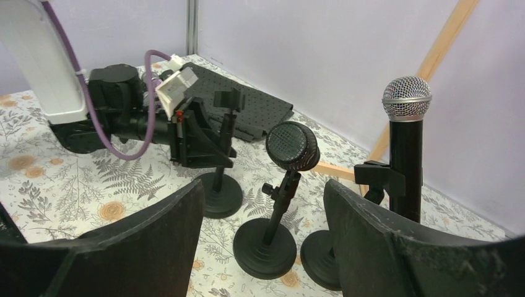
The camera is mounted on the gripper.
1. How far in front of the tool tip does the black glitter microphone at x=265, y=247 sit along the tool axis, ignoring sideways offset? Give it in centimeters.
About 8 cm
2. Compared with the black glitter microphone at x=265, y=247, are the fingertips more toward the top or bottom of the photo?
Top
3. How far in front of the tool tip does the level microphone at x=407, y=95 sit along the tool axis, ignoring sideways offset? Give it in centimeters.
About 15 cm
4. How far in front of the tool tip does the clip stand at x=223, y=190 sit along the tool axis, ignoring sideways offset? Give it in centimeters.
About 20 cm
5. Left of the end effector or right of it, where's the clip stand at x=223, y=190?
Left
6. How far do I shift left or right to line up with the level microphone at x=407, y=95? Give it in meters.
0.15 m to the right
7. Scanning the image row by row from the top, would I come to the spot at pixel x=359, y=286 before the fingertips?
No
